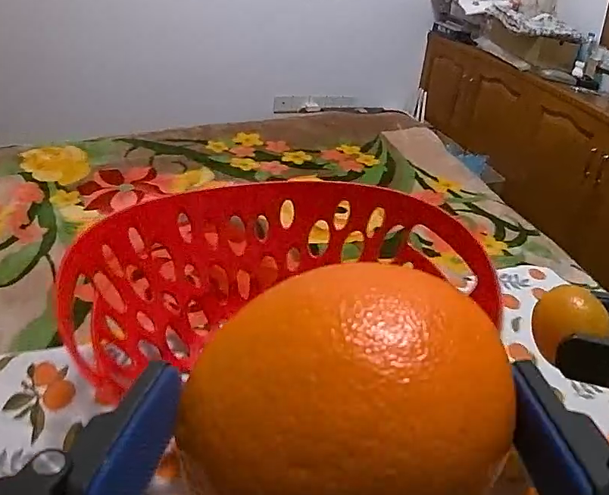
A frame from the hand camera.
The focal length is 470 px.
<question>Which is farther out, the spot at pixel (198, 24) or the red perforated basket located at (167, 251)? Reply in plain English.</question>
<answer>The spot at pixel (198, 24), by depth.</answer>
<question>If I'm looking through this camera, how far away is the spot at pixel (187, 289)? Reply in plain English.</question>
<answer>I'd say 32.5 centimetres.</answer>
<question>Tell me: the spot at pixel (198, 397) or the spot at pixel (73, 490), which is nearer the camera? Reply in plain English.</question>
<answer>It looks like the spot at pixel (73, 490) is nearer.</answer>
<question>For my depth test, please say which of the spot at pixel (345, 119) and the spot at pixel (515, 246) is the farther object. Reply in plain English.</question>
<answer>Farther: the spot at pixel (345, 119)</answer>
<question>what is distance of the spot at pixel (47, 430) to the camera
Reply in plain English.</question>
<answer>Roughly 25.2 centimetres from the viewpoint.</answer>
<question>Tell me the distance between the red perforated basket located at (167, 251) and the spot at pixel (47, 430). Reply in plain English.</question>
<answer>I get 15.1 centimetres.</answer>
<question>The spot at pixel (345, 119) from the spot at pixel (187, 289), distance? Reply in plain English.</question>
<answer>Approximately 123.4 centimetres.</answer>
